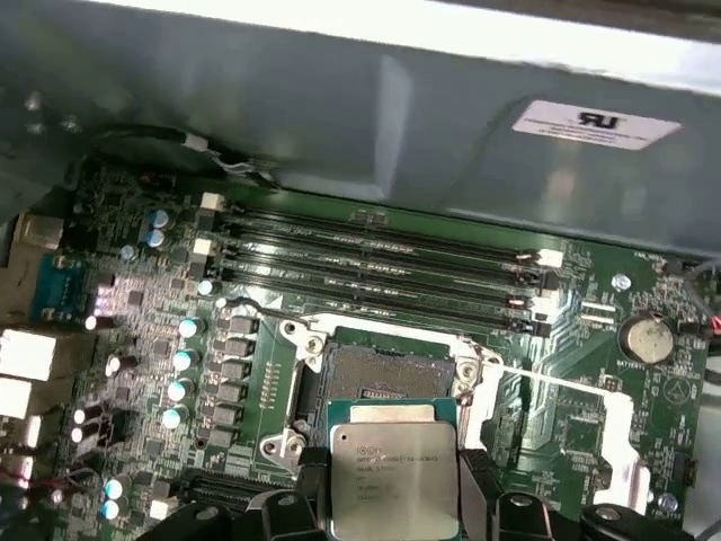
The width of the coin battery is 2.4 centimeters.
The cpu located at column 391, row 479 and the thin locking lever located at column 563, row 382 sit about 9.9 centimeters from each other.
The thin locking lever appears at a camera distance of 20.2 centimeters.
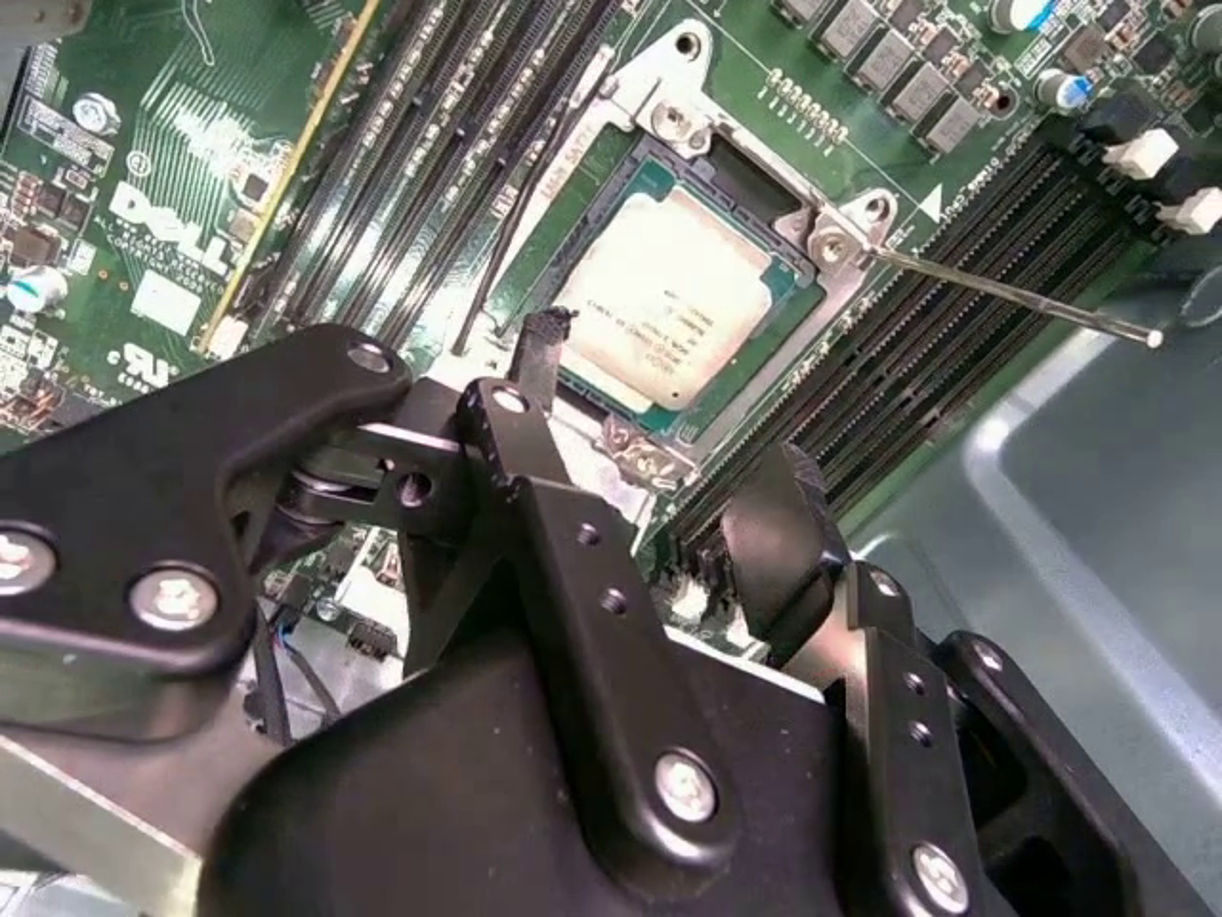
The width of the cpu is 4.2 centimeters.
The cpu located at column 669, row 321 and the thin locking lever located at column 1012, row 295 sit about 7.2 centimeters from each other.
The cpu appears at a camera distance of 17.6 centimeters.
